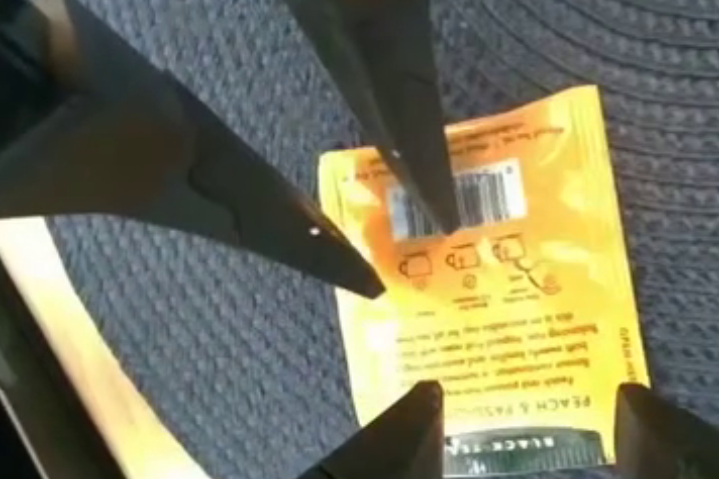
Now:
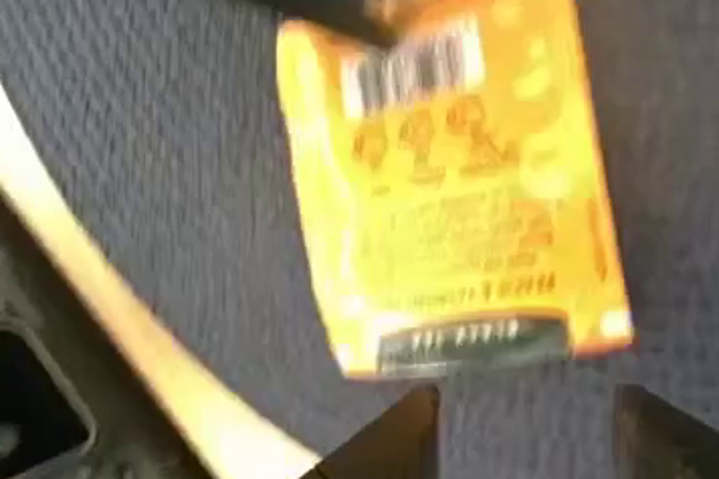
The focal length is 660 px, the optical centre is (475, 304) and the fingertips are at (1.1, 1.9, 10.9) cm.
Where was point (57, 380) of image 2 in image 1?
[24, 442]
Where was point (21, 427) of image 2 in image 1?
out of view
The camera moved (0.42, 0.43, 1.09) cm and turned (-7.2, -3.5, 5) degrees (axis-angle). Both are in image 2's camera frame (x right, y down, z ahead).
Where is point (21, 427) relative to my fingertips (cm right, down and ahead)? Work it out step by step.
In image 1: out of view, so can't triangulate
Estimated depth ≈ 16.2 cm
Right of the camera ≈ -11.3 cm
Down from the camera ≈ 3.1 cm
From the fingertips = (right, down, depth) - fingertips = (-11.3, 3.1, 16.2) - (1.1, 1.9, 10.9) = (-12.4, 1.2, 5.3) cm
Would the fingertips close on that exact spot? no
